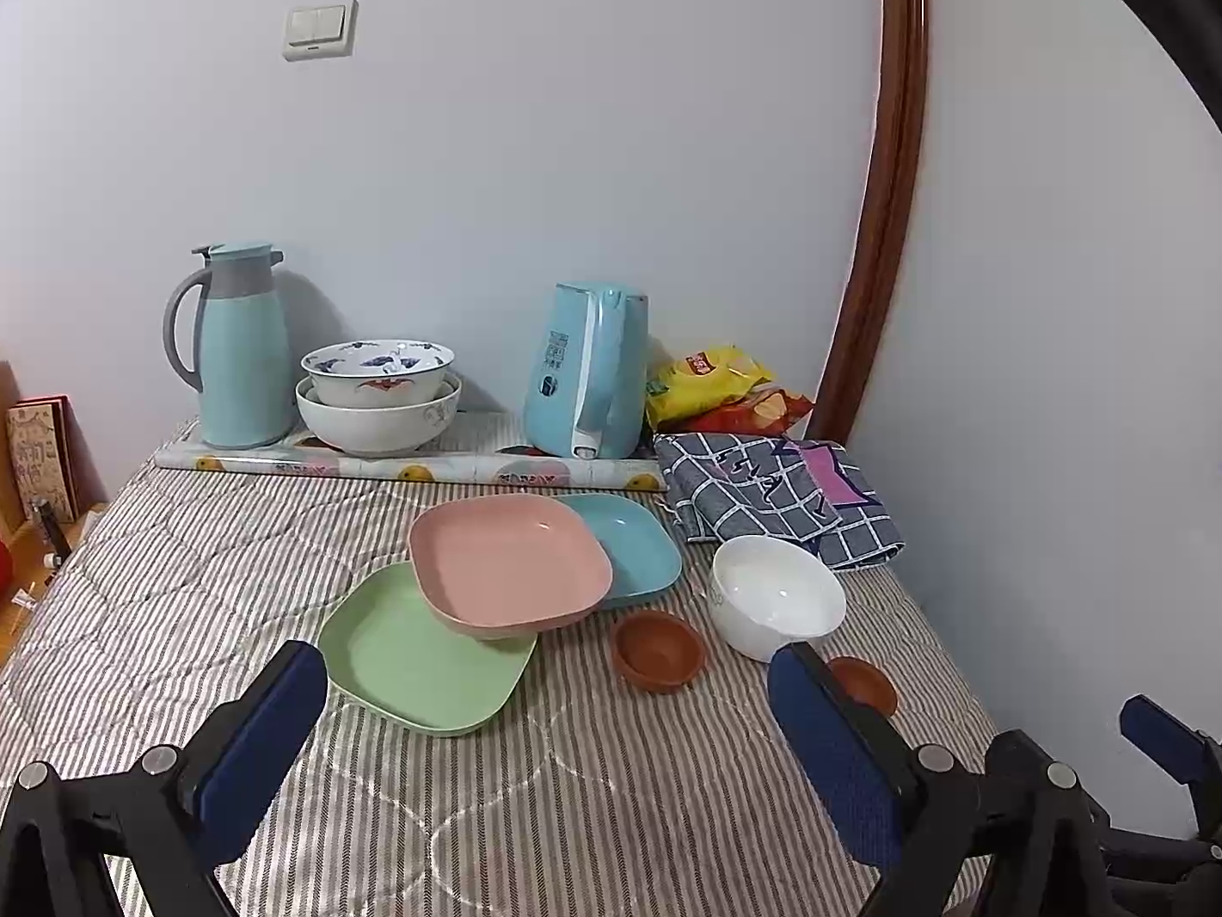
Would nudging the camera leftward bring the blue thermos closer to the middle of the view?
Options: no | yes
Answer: yes
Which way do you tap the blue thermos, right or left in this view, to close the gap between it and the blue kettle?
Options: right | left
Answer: right
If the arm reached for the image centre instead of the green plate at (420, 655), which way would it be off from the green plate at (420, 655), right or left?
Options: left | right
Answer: right
